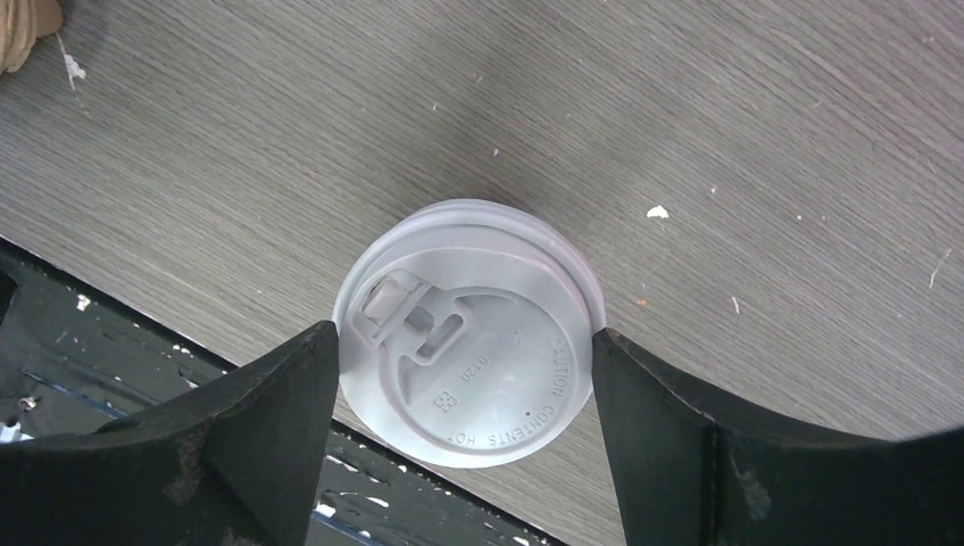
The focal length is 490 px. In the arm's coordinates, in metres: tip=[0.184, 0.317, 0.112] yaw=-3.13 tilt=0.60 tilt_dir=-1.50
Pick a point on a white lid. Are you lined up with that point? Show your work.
White lid: at (470, 309)
Going straight down, the gripper lands at: (466, 338)
Offset right in the picture ≈ 0.001 m
Offset up in the picture ≈ 0.010 m
Picture right, in the arm's axes = (cos(yaw), sin(yaw)) = (cos(-3.13), sin(-3.13)) = (-1.000, -0.012)
Picture up, in the arm's axes = (-sin(yaw), cos(yaw)) = (0.012, -1.000)
Move = offset right × picture right + offset up × picture up = 0.001 × (-1.000, -0.012) + 0.010 × (0.012, -1.000) = (-0.001, -0.010) m
Goal = tip + move = (0.184, 0.317) + (-0.001, -0.010) = (0.183, 0.307) m
Length of the move = √((-0.001)² + (-0.010)²) = 0.010 m
Lined up (within 0.02 m)? 0.010 < 0.02, so yes
